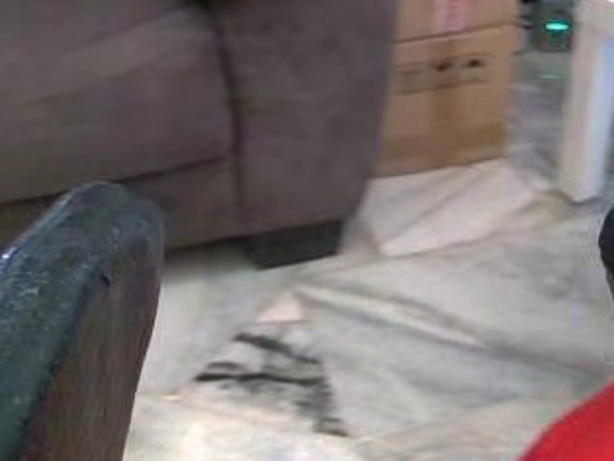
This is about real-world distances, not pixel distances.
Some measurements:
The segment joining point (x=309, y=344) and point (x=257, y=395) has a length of 99 mm.
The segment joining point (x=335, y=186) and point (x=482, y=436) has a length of 358 mm.
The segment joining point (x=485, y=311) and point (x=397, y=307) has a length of 114 mm.
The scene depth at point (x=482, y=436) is 887 mm.
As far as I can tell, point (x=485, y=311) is 1031 mm from the camera.
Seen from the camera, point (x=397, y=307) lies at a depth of 1047 mm.
